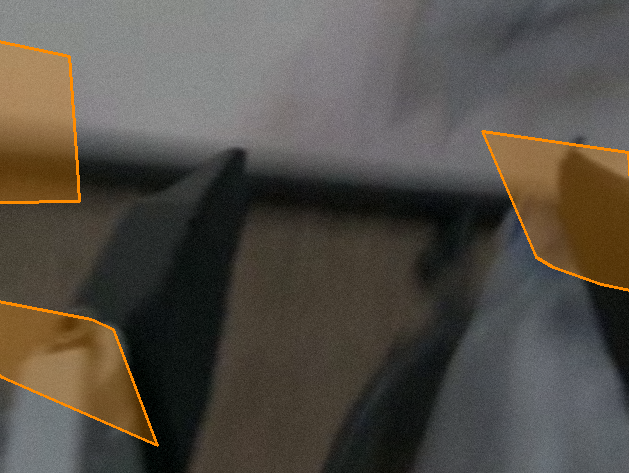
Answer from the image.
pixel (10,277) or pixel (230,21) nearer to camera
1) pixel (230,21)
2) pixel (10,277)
1
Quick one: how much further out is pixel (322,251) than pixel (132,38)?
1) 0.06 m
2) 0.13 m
2
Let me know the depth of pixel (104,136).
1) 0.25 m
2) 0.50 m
2
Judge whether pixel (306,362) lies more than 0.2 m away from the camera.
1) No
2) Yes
2
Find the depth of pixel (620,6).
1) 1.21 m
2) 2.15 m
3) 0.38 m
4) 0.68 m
3
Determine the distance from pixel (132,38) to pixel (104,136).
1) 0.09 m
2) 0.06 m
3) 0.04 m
1
